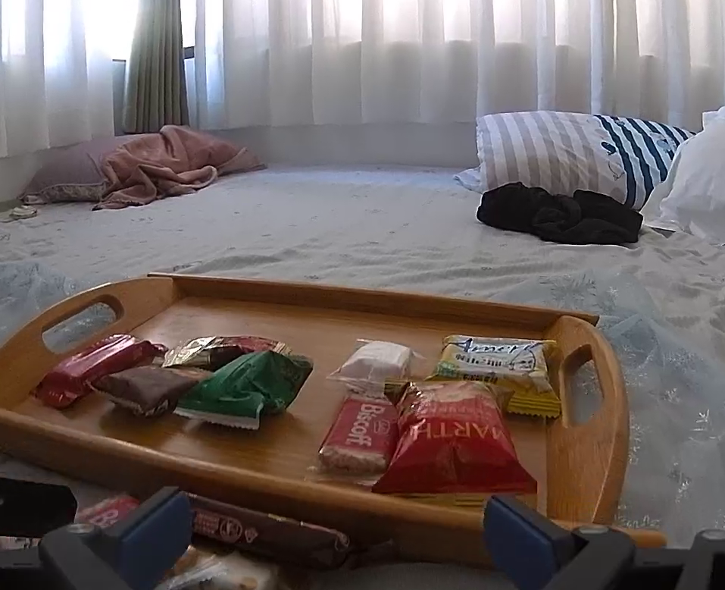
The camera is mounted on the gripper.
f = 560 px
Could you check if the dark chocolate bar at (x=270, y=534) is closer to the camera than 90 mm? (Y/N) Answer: N
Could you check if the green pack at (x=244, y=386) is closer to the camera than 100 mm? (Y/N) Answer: N
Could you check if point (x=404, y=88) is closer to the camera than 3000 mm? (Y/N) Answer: Y
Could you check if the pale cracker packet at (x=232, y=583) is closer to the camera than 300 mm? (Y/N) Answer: Y
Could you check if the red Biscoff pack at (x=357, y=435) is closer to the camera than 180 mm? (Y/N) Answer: N
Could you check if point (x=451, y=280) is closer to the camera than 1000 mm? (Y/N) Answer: Y
